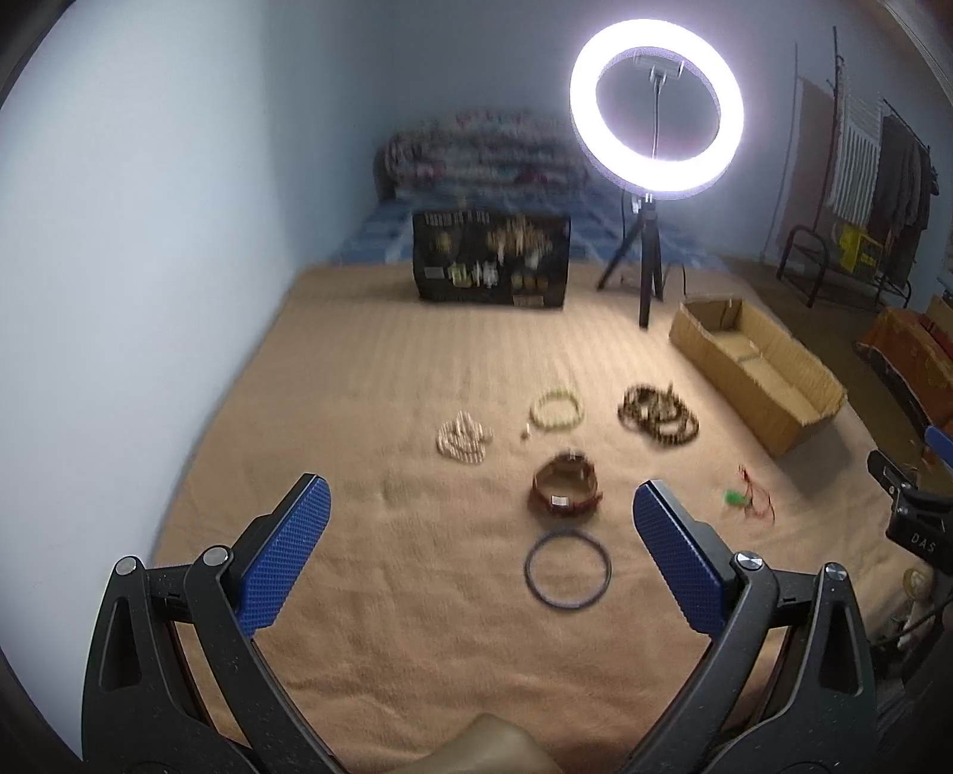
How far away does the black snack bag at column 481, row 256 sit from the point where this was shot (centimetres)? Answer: 53.1 cm.
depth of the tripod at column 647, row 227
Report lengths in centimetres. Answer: 48.8 cm.
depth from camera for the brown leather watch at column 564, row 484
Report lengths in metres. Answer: 0.323 m.
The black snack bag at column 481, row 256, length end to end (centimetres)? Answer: 23.4 cm.
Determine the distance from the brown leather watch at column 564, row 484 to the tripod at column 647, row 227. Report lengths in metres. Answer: 0.409 m.
